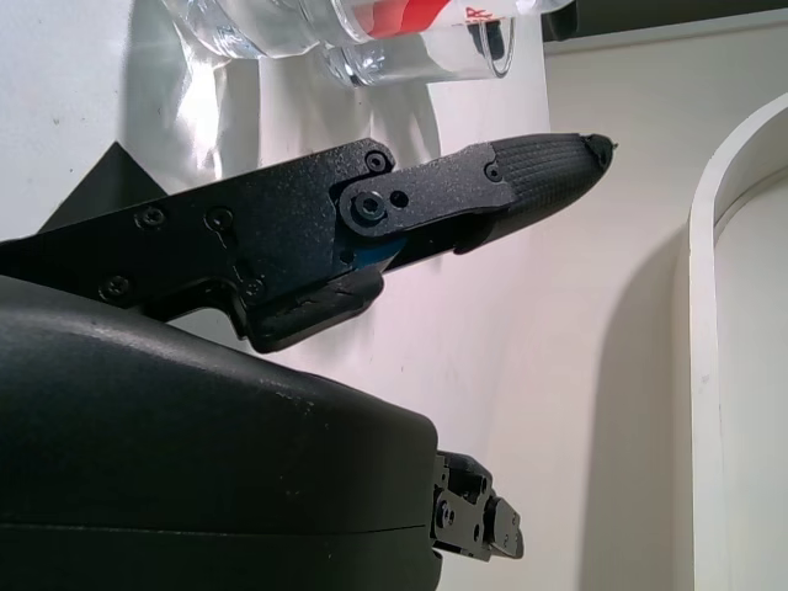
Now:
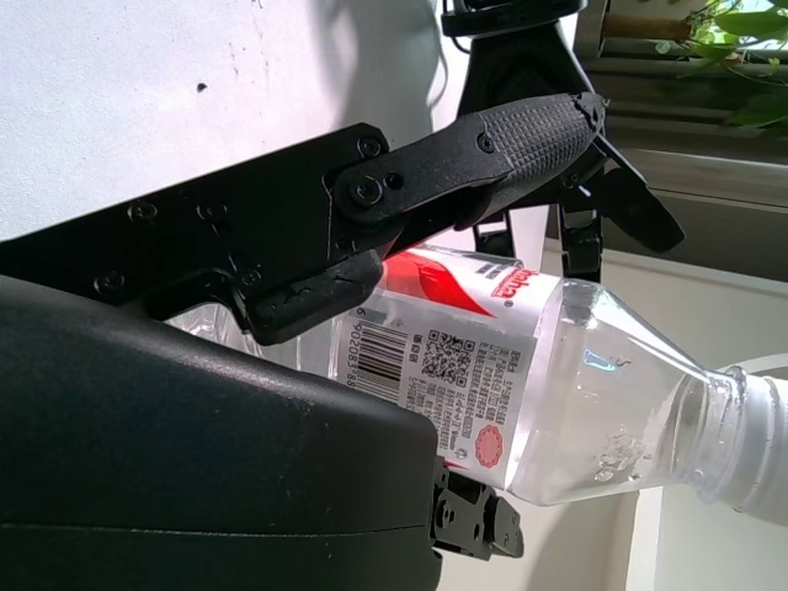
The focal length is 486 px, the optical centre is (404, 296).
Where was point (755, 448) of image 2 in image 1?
out of view
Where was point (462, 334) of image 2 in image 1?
out of view
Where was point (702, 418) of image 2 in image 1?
out of view
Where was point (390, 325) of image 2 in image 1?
out of view
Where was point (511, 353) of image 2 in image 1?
out of view
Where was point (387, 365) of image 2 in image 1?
out of view
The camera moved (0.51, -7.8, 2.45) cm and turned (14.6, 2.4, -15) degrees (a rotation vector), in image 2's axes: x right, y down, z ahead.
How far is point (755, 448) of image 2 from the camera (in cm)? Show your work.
Same point in image 1: out of view, so can't triangulate
Depth by eye ~ 9.7 cm
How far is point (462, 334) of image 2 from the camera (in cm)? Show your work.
Same point in image 1: out of view, so can't triangulate
Depth by eye ~ 10.1 cm
